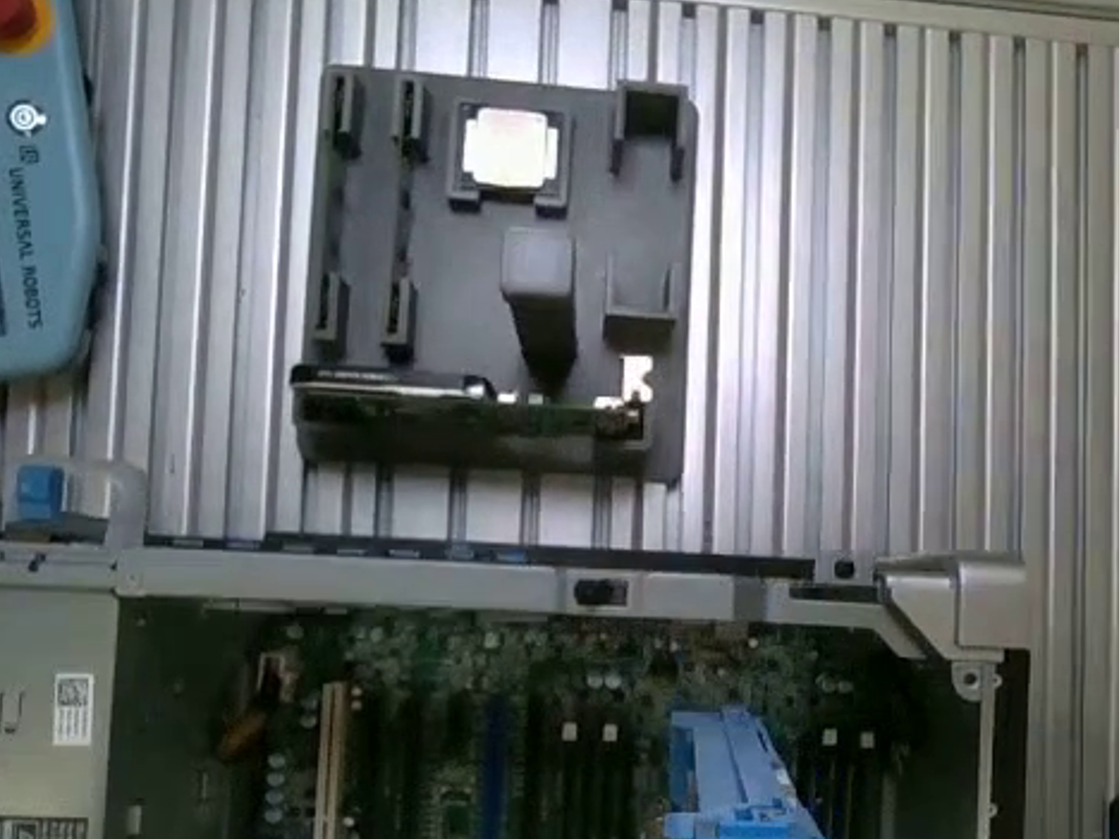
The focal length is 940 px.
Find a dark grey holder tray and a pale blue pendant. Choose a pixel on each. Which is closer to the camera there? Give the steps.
Dark grey holder tray: pixel (503, 264), depth ≈ 37.9 cm
Pale blue pendant: pixel (1, 192), depth ≈ 46.0 cm
Depths: 37.9 < 46.0
Answer: dark grey holder tray
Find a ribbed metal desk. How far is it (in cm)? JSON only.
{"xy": [1065, 335], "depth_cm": 55.1}
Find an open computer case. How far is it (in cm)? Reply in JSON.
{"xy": [60, 694], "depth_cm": 33.3}
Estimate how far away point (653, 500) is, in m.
0.524
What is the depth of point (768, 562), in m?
0.512
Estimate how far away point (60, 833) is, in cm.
33.1
